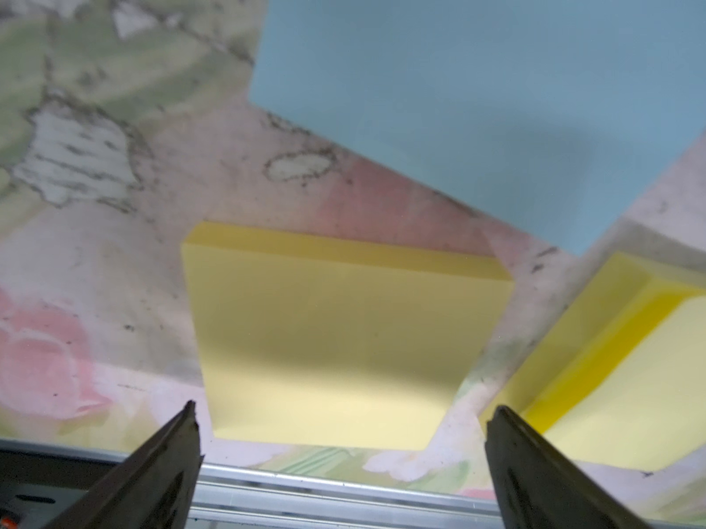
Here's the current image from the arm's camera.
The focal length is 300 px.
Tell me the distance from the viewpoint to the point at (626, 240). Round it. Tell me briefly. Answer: Looks like 8 centimetres.
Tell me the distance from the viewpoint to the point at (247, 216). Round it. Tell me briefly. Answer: Looks like 7 centimetres.
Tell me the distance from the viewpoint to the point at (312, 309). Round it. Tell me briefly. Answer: Looks like 8 centimetres.
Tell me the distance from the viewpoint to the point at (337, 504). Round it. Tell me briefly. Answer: Looks like 16 centimetres.
